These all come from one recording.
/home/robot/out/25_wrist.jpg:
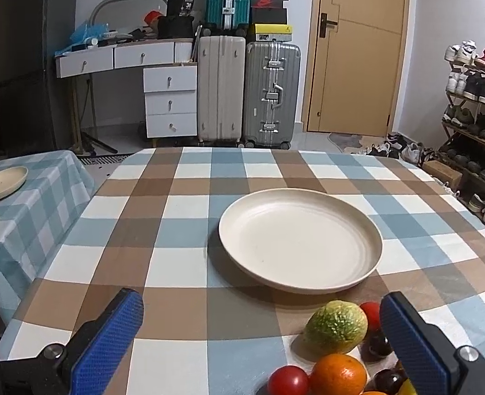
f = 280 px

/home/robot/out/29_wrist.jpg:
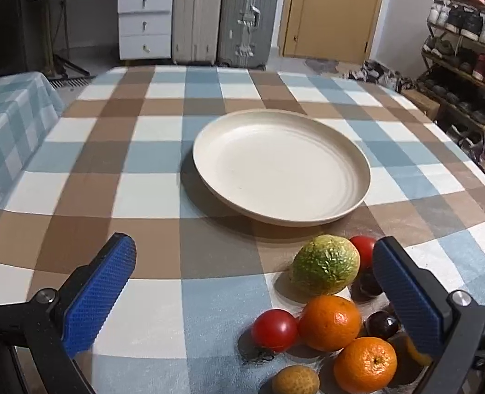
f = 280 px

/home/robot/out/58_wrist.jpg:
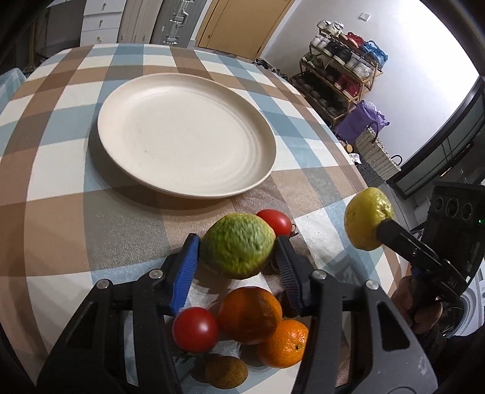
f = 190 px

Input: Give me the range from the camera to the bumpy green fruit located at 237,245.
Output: 4.1 inches
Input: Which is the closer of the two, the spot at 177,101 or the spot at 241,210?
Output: the spot at 241,210
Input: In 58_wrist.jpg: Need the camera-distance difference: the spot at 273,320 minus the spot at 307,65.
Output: -51.0 inches
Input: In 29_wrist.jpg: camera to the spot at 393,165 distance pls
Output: 14.0 inches
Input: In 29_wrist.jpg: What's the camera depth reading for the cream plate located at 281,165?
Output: 12.9 inches
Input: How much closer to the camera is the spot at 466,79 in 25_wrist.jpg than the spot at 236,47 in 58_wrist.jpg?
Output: 27.8 inches
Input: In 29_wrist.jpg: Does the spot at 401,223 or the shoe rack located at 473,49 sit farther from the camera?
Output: the shoe rack located at 473,49
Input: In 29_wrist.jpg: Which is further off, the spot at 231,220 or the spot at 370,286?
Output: the spot at 231,220
